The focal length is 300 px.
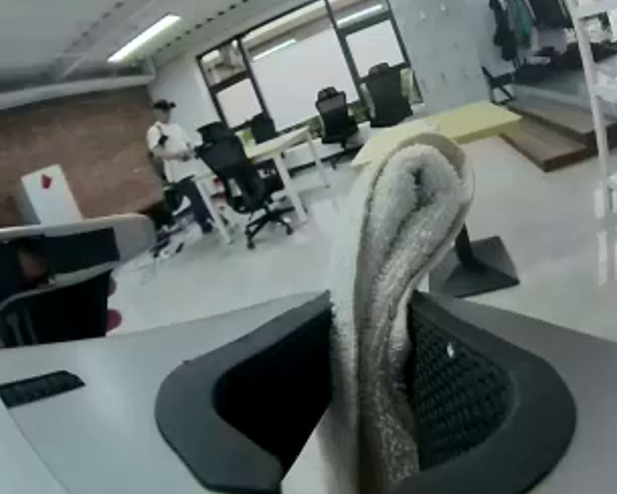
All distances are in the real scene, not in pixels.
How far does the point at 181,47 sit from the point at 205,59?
0.482 metres

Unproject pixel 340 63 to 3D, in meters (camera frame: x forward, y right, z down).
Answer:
(4.227, 0.441, -2.880)

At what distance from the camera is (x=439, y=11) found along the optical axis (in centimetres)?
275.2

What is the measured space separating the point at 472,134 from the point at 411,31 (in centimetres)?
331.6

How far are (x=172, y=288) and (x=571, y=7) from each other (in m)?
3.407

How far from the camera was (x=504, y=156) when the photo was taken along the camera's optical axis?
2143 mm

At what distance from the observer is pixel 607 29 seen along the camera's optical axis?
2.390m

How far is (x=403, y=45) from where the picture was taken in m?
3.748

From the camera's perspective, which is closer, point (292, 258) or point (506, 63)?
point (292, 258)

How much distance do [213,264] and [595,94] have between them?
3.088 meters

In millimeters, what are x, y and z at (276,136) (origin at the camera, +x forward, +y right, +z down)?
(4916, -587, -1805)

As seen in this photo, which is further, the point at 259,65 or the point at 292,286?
the point at 259,65

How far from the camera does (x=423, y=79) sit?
332.8 cm

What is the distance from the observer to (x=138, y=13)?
8.579 ft

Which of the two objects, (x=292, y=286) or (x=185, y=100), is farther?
(x=185, y=100)

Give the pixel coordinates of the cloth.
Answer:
(393, 278)

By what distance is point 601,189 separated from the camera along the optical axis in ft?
4.047

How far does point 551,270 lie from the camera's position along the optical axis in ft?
3.613
